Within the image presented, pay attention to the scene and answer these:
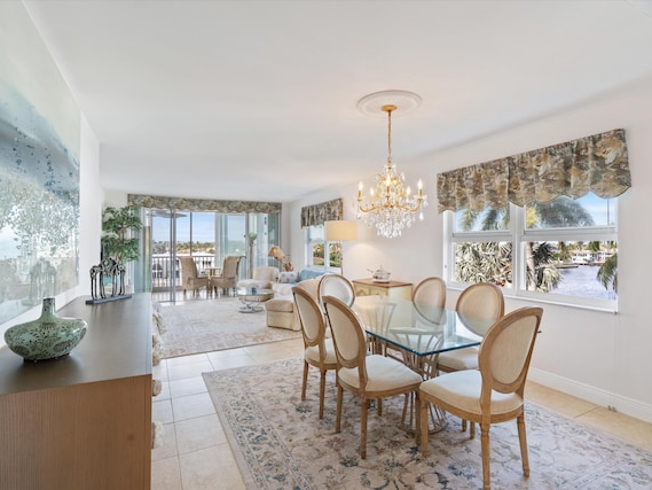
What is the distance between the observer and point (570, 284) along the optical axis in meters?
3.13

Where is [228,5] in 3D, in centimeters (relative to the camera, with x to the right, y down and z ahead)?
(-46, -112, 162)

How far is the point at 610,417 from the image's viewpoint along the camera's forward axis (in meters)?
2.60

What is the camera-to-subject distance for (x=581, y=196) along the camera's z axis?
2892 mm

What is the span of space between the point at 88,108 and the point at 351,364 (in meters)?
2.89

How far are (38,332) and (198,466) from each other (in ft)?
4.23

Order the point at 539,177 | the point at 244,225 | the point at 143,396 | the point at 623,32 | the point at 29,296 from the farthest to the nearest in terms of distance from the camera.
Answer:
the point at 244,225 > the point at 539,177 > the point at 623,32 > the point at 29,296 > the point at 143,396

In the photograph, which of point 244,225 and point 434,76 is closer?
point 434,76

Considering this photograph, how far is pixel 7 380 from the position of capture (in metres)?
1.13

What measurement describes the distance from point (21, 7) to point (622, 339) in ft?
14.0

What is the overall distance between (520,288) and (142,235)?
7.43 meters

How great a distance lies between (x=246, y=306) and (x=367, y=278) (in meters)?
2.48

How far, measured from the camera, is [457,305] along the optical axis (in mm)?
3107

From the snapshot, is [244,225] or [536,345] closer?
[536,345]

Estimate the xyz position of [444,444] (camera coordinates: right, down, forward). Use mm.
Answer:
(764, 1290, 2224)

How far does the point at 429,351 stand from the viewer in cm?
209

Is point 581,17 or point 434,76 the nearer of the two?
point 581,17

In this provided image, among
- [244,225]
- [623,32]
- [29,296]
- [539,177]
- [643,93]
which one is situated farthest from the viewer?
[244,225]

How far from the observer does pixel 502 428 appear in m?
2.44

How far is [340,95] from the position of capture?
8.49ft

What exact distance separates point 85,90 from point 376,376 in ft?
9.38

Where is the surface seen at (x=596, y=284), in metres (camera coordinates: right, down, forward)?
(2.31, 0.33, 2.93)

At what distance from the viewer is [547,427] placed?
244cm
